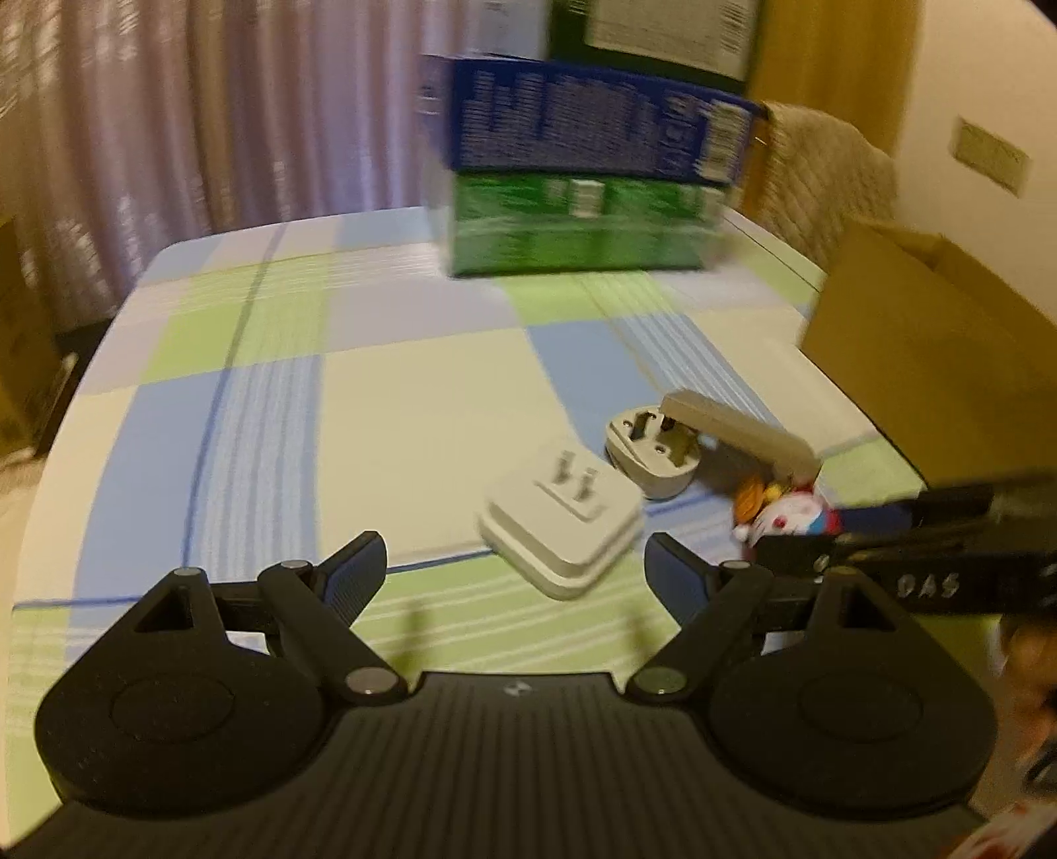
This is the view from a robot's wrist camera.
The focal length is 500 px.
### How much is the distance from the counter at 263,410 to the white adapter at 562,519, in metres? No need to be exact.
about 0.19 m

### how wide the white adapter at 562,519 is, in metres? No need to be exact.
about 0.06 m

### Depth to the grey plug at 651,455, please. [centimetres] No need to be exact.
about 25 cm

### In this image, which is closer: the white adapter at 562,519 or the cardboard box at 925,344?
the white adapter

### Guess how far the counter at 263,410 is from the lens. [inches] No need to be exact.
about 11 in

